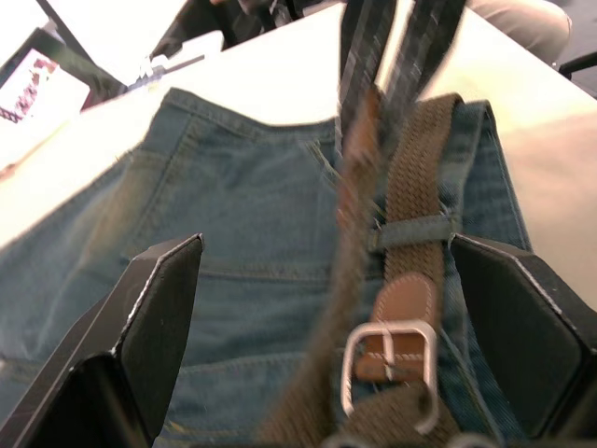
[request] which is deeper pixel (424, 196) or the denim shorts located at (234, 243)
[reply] The denim shorts located at (234, 243)
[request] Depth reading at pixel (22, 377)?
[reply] 0.243 metres
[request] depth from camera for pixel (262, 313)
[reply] 0.229 metres
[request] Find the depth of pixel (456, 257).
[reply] 0.099 metres
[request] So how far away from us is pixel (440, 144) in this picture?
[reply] 0.209 metres
